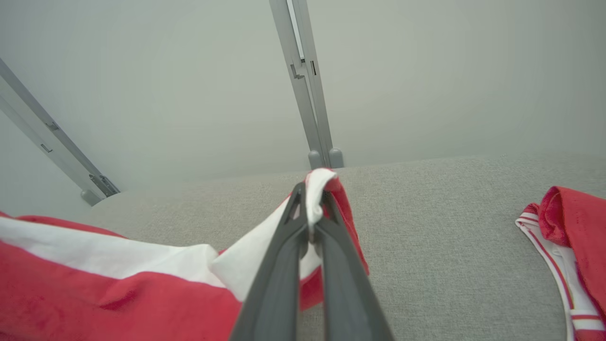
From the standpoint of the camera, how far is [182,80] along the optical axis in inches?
26.61

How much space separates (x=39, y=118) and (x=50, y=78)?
7.55 inches

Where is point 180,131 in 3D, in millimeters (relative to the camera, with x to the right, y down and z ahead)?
(-413, -125, 794)

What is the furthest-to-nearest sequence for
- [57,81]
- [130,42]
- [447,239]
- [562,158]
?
[57,81], [130,42], [562,158], [447,239]

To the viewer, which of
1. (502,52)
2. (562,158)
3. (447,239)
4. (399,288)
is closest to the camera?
(399,288)

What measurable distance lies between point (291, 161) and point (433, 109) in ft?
1.437

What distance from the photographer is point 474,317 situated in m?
0.208

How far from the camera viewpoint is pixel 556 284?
0.691 ft

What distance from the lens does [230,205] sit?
41.7cm

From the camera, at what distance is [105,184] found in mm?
1044

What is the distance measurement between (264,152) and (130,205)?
398 mm

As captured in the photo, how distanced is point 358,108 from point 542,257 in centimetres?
48.4

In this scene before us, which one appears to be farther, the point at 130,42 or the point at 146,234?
the point at 130,42

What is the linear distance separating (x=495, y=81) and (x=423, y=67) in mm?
169

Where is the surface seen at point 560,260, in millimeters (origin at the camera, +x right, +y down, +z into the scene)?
(265, 94, 223)

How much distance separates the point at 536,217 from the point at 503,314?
0.129m

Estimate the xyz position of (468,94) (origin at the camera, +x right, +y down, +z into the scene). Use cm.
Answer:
(40.6, -17.9, 55.5)

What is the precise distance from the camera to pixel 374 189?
0.371 meters

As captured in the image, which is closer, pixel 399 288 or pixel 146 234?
pixel 399 288

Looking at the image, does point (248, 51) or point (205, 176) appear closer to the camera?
point (248, 51)

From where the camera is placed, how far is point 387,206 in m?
0.335

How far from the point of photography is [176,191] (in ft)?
1.669

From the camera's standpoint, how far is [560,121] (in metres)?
0.545
